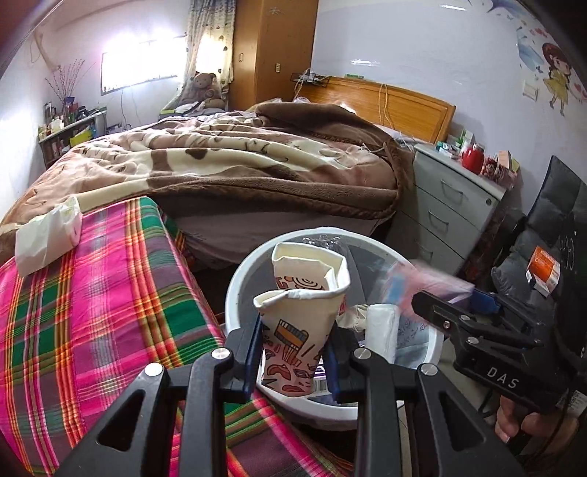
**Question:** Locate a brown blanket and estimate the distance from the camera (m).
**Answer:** (x=219, y=157), 0.586 metres

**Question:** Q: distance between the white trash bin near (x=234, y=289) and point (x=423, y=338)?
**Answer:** 0.219 metres

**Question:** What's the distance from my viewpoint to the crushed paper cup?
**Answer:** 0.087 metres

